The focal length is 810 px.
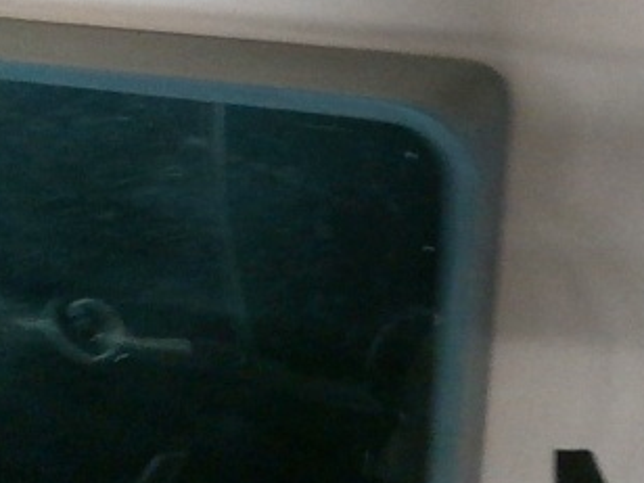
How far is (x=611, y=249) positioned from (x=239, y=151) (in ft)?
0.41

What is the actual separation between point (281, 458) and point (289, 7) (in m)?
0.17

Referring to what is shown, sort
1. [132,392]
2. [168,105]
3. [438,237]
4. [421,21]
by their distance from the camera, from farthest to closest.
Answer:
[132,392]
[168,105]
[438,237]
[421,21]

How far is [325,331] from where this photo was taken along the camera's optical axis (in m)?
0.28

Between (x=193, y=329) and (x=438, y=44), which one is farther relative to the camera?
(x=193, y=329)

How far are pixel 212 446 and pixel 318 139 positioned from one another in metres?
0.13

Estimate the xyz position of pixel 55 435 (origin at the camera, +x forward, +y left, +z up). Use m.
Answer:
(0.350, 0.107, -0.078)

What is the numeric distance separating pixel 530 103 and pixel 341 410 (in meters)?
0.13

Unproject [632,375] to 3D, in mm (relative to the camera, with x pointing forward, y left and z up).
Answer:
(246, -97, -42)

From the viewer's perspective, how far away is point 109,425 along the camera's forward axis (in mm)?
337

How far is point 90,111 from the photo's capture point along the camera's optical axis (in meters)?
0.29

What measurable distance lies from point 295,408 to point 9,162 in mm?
137

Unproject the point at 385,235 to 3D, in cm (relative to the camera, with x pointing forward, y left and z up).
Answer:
(26.1, -2.1, 0.2)

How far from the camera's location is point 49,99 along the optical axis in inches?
11.51

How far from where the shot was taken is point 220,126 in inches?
10.64

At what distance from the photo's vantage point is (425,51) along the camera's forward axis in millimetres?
236

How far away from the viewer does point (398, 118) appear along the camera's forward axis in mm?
143

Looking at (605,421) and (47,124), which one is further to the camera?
(47,124)

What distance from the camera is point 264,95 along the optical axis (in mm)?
156

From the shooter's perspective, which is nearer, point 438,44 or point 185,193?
point 438,44

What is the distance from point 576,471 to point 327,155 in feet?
0.47

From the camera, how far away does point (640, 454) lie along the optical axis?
25.4cm

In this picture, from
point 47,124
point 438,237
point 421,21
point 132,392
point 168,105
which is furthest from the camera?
point 132,392
